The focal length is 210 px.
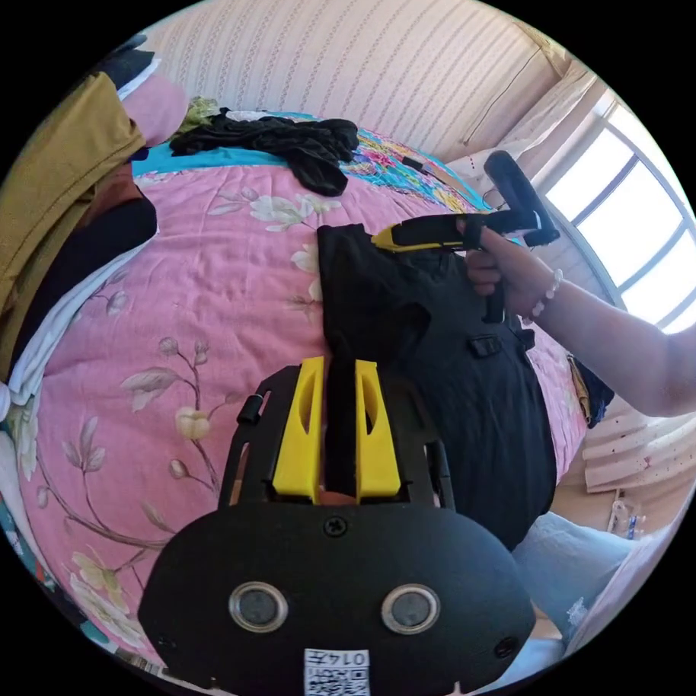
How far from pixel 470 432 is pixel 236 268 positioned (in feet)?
1.147

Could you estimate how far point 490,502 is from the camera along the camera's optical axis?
20.1 centimetres

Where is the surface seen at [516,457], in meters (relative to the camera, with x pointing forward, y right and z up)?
(0.249, 0.269, -0.168)

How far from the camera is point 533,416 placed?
302mm

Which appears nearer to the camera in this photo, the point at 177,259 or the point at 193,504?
the point at 193,504

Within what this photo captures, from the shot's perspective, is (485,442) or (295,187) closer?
(485,442)

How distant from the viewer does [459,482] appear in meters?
0.201

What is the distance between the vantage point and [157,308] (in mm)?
164

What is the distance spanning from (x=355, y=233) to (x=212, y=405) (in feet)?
1.027

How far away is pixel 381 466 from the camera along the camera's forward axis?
6.5 cm

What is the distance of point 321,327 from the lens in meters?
0.229

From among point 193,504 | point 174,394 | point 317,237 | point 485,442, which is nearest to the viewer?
point 193,504

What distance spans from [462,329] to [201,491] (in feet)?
1.268

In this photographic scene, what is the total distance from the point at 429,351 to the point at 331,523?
25.9 centimetres

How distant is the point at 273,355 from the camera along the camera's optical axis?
0.630ft

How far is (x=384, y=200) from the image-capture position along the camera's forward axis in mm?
445

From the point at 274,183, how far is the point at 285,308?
0.304 meters

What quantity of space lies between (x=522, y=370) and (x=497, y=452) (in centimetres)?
19.5

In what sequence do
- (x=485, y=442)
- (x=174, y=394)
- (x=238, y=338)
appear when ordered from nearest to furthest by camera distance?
(x=174, y=394) < (x=238, y=338) < (x=485, y=442)

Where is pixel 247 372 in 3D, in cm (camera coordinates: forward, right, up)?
(17.5, -8.8, -2.1)

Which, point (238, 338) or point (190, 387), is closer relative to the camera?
point (190, 387)

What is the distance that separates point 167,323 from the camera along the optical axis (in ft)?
0.534

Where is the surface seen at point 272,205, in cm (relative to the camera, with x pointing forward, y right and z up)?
(29.2, -12.1, 23.2)
